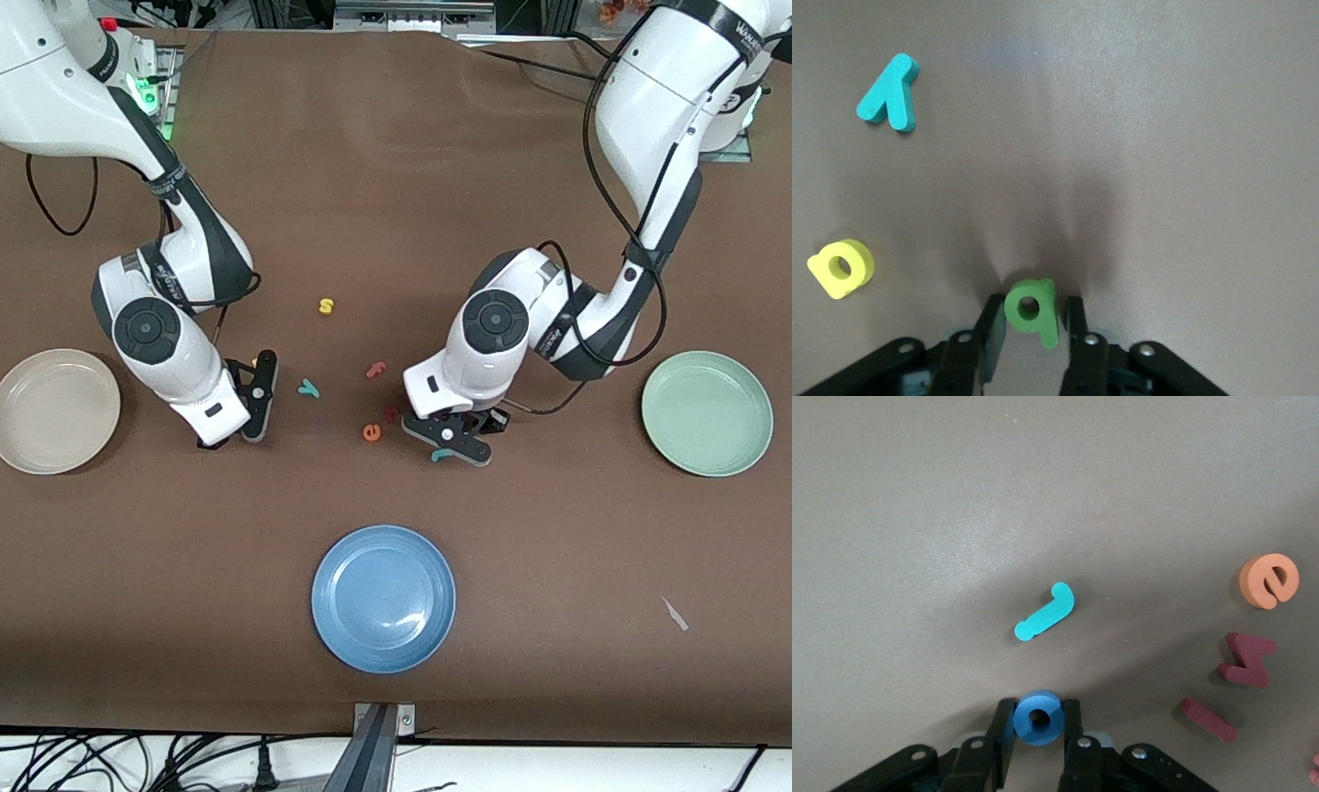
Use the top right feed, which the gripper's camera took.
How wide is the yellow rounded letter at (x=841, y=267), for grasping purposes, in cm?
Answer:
2.6 cm
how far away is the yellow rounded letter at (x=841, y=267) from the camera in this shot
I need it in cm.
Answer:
15.8 cm
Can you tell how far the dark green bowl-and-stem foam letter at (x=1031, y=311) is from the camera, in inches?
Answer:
6.2 in
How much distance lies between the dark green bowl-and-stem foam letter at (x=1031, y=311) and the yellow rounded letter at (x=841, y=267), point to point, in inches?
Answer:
3.9 in
